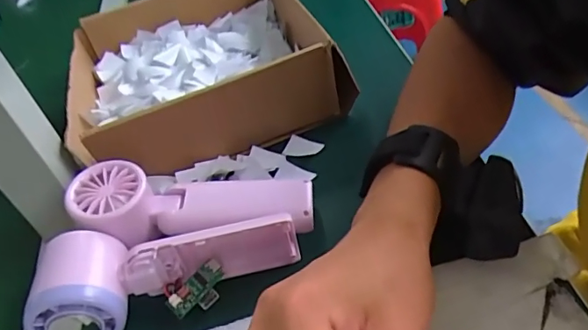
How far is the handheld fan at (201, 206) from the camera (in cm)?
34.0
